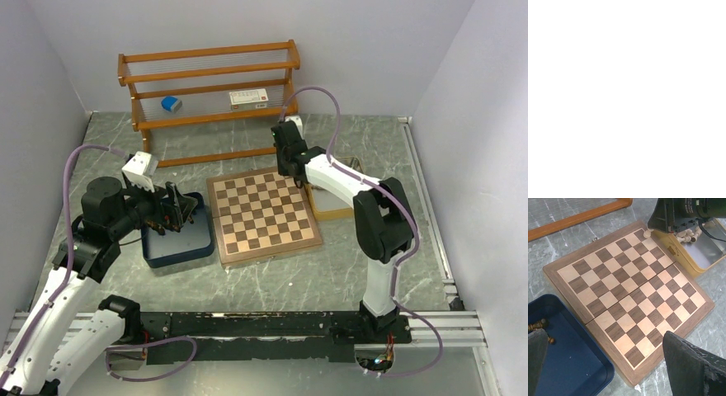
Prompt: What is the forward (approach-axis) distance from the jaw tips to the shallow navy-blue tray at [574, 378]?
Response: 0.048 m.

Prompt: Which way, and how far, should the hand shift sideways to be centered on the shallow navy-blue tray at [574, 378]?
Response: 0.061 m to the left.

